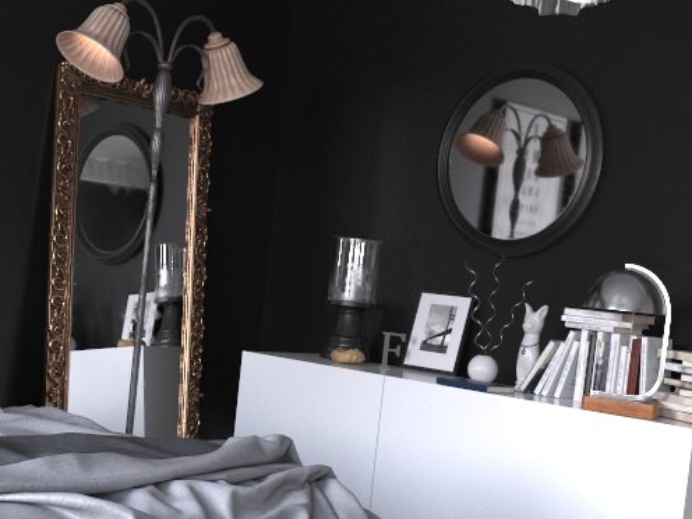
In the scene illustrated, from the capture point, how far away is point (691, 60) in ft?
18.0

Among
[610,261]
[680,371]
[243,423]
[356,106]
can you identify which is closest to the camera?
[680,371]

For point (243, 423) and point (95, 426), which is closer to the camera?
point (95, 426)

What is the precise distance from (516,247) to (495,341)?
1.53 feet

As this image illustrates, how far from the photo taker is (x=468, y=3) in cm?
629

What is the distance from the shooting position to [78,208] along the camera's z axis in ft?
19.5

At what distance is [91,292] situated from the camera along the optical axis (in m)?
5.97

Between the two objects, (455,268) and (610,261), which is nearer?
(610,261)

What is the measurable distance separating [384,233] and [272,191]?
85cm

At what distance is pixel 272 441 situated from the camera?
13.0ft

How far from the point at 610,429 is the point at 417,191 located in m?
1.96

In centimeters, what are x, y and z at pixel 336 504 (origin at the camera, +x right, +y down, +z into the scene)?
(-3, 72, 359)

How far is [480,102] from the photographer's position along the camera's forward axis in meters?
6.15

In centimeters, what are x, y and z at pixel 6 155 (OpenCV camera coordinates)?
(-158, -48, 570)

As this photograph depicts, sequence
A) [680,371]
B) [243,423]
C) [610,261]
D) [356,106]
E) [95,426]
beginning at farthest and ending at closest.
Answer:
[356,106] > [243,423] > [610,261] > [680,371] > [95,426]

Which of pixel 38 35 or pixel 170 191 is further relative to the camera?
pixel 170 191

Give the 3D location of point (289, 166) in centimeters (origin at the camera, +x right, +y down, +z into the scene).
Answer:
(-32, -52, 700)

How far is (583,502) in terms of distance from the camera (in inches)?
192

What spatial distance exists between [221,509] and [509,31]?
3474 millimetres

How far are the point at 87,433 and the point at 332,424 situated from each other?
1.98 m

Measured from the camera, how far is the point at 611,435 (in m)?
4.84

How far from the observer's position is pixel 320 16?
22.8 ft

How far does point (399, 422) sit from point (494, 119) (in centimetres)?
158
